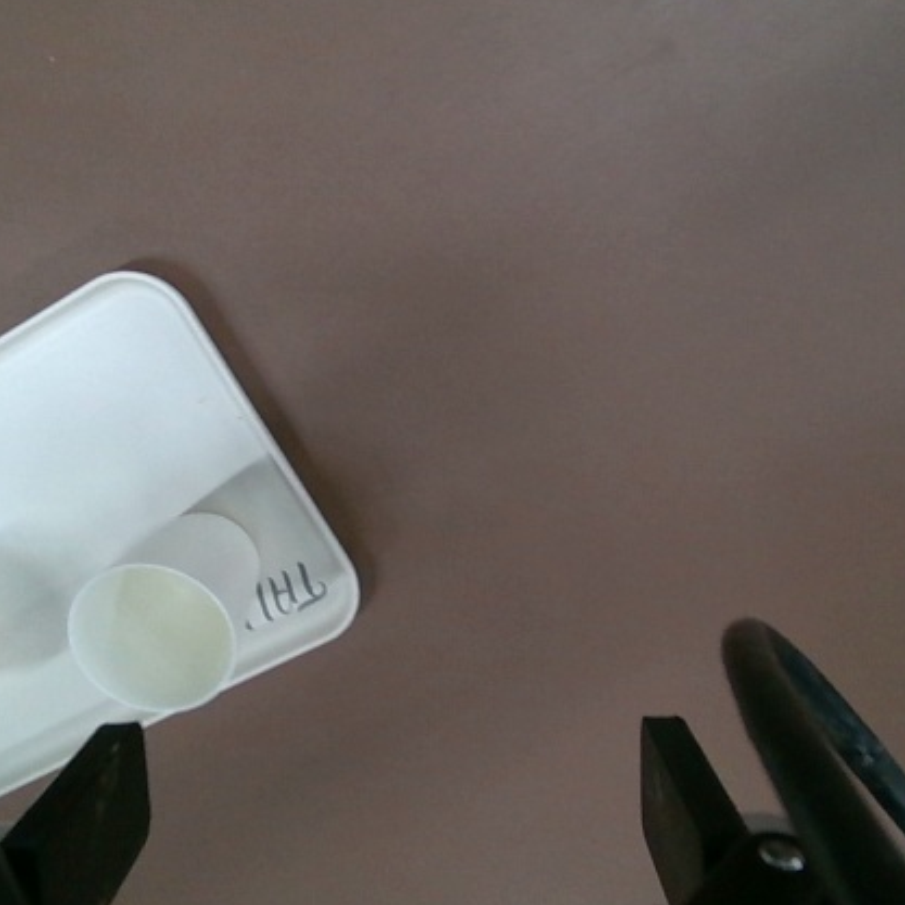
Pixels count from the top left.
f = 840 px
**Depth reading at the tray seen at [103, 422], in cm? Round it. Return JSON.**
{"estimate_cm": 43}

**Please state the horizontal and vertical adjustment that aligns the gripper's axis with the tray seen at [103, 422]. Report lengths in cm. Round it. Return JSON. Positive means right and down.**
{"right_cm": -16, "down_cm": -3}

